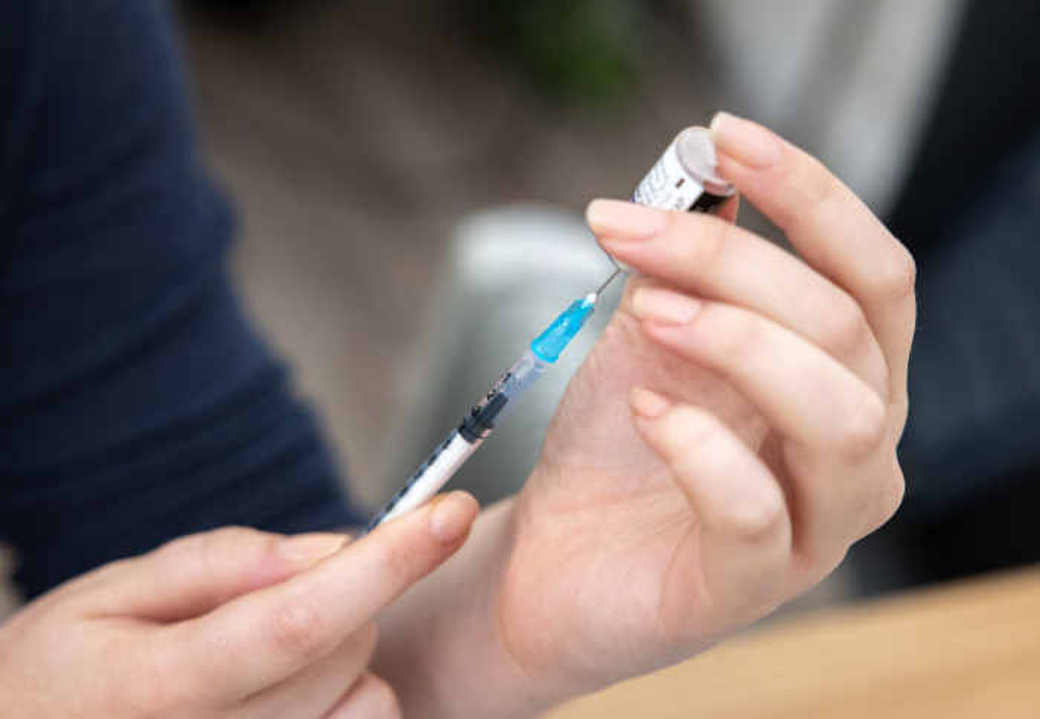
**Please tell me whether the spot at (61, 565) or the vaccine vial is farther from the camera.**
the spot at (61, 565)

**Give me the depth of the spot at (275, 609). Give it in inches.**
12.2 in

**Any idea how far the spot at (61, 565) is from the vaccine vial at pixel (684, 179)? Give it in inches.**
9.8 in

